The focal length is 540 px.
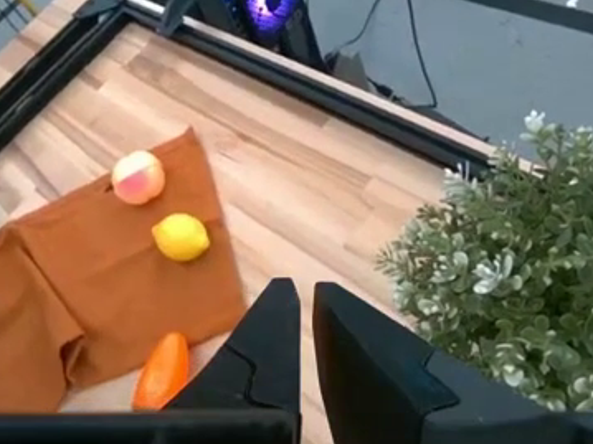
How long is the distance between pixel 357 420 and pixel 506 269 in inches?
6.41

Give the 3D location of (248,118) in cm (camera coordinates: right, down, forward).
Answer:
(-5.3, -11.1, 57.2)

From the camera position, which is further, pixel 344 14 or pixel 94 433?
pixel 344 14

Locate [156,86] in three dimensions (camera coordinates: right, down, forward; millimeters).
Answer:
(-170, -164, 635)

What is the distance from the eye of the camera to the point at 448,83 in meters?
1.55

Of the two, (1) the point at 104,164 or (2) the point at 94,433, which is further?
(1) the point at 104,164

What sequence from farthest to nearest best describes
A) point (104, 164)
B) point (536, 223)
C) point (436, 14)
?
point (436, 14), point (104, 164), point (536, 223)

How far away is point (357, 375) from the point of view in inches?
3.06

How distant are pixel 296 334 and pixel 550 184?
20.9cm

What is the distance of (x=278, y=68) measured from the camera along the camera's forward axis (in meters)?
0.58

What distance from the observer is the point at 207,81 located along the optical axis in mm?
616

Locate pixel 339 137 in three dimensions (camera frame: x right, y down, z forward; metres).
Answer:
(0.040, -0.082, 0.531)

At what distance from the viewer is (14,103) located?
2.221 ft

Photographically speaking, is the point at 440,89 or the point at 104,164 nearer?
the point at 104,164

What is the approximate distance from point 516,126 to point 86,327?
4.130ft

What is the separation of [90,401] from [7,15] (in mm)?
2577

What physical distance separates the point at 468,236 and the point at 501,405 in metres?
0.20

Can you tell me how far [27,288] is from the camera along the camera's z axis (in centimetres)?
52.6

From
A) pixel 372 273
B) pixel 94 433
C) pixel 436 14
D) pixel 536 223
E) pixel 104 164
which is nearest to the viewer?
pixel 94 433

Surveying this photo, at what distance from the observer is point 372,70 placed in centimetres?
164.7

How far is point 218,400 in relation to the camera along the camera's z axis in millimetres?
61

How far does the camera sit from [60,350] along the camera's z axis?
1.471 ft

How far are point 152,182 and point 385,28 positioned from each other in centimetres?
138.9
